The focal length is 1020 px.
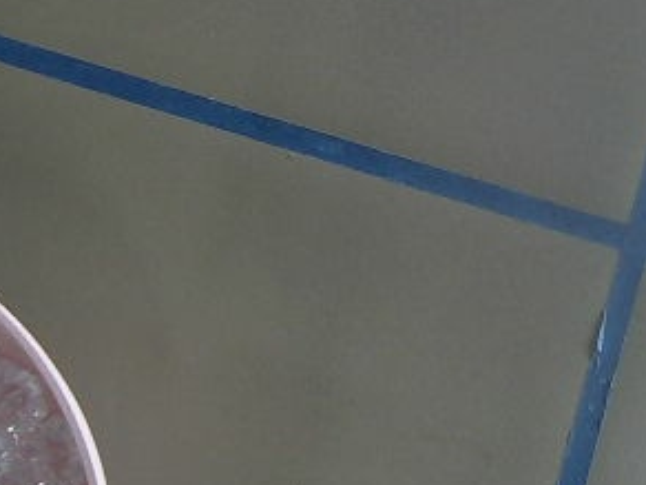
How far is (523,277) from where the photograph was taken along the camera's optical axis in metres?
0.382

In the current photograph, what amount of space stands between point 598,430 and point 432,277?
8.2 cm

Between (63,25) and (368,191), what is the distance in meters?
0.135

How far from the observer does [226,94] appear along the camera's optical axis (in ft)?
1.286

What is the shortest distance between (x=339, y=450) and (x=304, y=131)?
120 mm

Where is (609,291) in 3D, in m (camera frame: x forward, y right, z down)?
(0.381, 0.107, 0.018)

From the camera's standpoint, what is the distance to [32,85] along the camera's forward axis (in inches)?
15.46

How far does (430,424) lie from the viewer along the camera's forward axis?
0.376 metres

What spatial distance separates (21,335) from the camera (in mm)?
299

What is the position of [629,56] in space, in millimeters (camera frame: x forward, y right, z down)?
(392, 119, -72)

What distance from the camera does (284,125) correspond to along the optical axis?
0.390 metres

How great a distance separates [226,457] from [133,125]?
12.9 centimetres

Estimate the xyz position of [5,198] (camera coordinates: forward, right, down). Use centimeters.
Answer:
(38.8, -12.0, -1.7)

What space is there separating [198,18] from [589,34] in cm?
15.2

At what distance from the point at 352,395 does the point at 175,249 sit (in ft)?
0.280

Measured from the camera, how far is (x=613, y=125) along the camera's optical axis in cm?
38.9

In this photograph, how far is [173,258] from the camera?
0.384 metres

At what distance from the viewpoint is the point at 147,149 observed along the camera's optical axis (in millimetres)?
389
